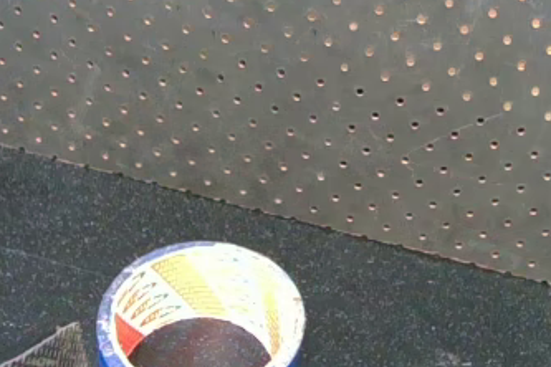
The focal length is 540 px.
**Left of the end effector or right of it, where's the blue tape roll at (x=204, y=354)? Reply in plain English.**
To line up with the blue tape roll at (x=204, y=354), the gripper must shift left.

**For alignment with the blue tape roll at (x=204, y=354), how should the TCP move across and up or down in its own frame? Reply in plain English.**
To center the blue tape roll at (x=204, y=354) on the tool axis, the gripper moves 7 centimeters to the left and 14 centimeters down.

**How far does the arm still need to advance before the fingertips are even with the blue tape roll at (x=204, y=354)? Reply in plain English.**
Ignoring sideways offset, the blue tape roll at (x=204, y=354) is ahead of the fingertips along the approach axis by 12 centimeters.

